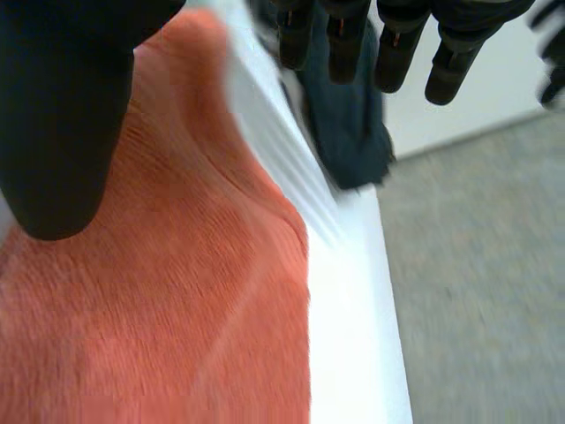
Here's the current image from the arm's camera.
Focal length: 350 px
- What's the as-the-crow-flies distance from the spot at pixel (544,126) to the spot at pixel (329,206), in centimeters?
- 58.6 cm
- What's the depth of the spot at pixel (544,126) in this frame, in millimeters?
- 725 mm
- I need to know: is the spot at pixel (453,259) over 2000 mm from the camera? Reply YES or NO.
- NO
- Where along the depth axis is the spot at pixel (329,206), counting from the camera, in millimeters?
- 457 mm
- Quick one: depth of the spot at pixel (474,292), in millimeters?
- 620 mm
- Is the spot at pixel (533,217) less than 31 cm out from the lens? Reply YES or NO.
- NO
